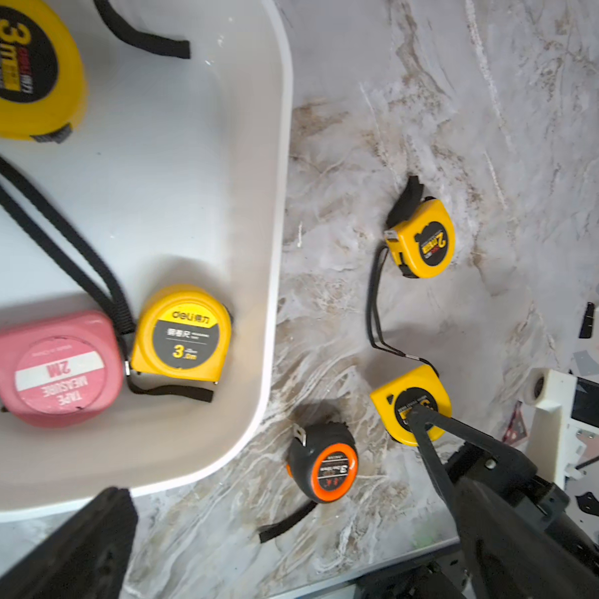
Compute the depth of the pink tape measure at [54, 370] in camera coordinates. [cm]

18.1 cm.

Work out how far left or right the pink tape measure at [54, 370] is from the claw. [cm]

Left: 13.0 cm.

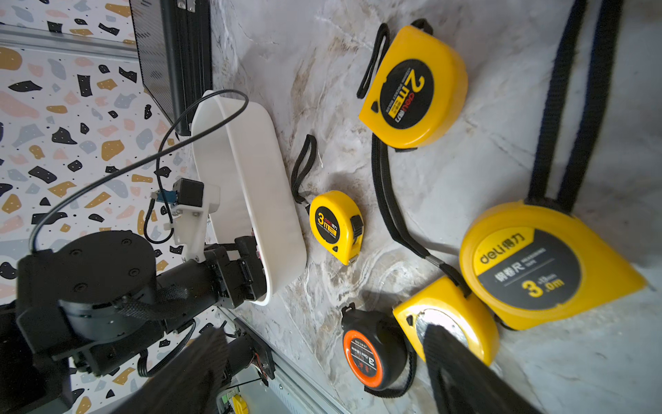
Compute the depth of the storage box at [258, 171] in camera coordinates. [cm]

25.3 cm.

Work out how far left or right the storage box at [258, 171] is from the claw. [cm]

Left: 7.6 cm.

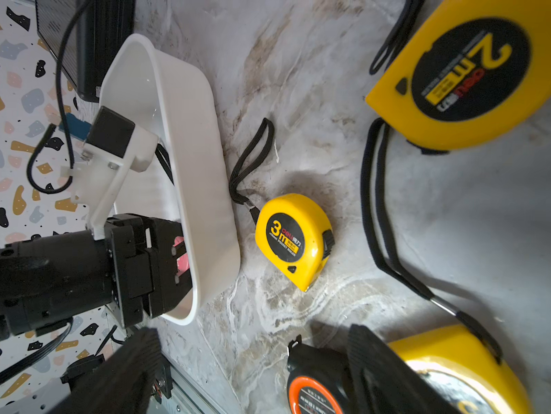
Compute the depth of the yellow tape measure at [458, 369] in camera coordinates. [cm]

11.0 cm.

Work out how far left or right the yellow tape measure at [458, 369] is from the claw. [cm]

Right: 9.6 cm.

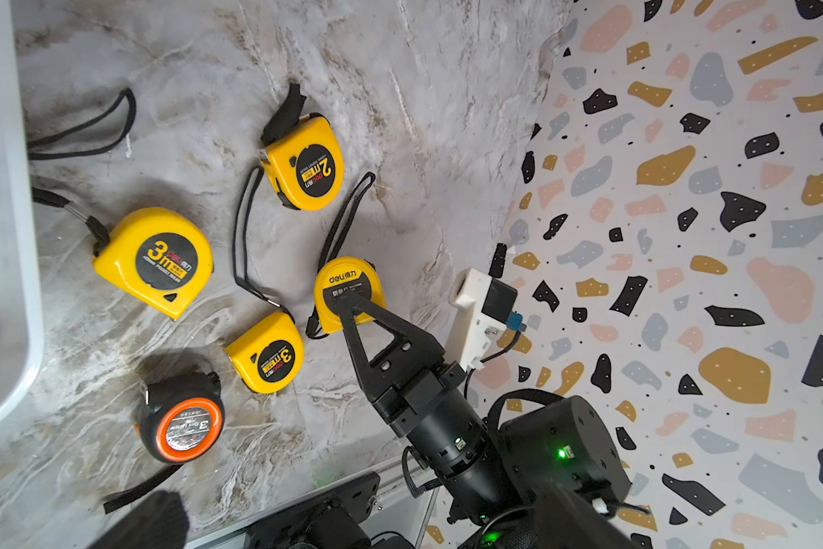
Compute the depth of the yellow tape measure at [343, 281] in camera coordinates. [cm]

31.3 cm.

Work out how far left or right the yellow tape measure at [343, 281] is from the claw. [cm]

Left: 1.5 cm.

